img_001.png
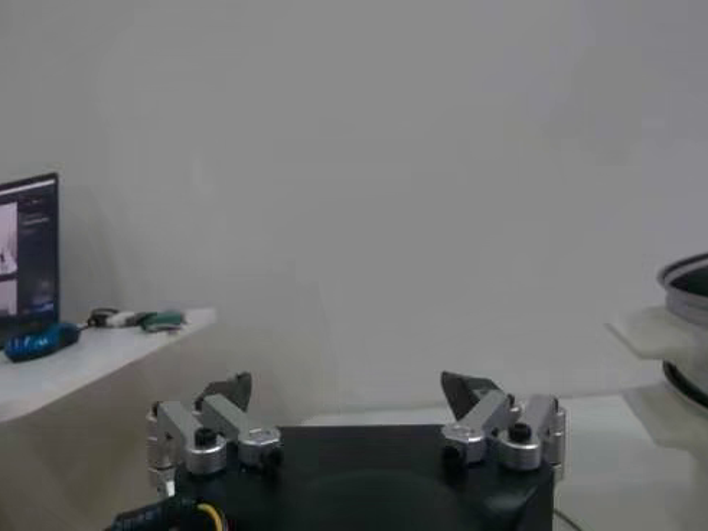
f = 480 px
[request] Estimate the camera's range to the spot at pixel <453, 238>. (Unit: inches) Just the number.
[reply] 27.8
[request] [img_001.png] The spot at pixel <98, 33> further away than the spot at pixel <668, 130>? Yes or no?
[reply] yes
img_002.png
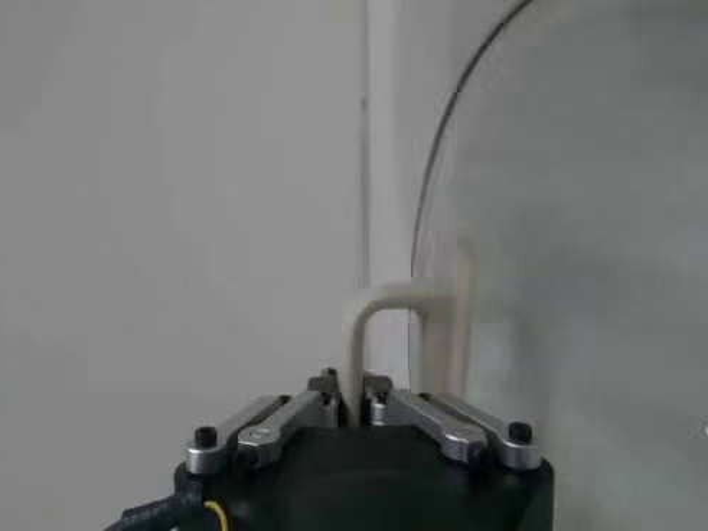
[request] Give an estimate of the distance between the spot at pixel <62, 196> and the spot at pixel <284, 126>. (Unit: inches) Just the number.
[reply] 9.5
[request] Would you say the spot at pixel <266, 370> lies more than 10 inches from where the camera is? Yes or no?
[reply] yes
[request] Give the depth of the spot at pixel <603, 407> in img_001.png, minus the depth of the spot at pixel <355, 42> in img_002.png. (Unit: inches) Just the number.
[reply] 5.8
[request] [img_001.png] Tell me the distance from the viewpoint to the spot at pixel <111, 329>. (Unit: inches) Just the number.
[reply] 24.1
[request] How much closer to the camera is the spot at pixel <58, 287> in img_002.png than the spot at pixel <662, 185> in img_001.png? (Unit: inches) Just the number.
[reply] 6.3
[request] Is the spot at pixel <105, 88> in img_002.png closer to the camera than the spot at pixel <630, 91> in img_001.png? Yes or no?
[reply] yes
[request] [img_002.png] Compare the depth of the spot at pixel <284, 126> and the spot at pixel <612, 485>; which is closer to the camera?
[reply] spot at pixel <612, 485>
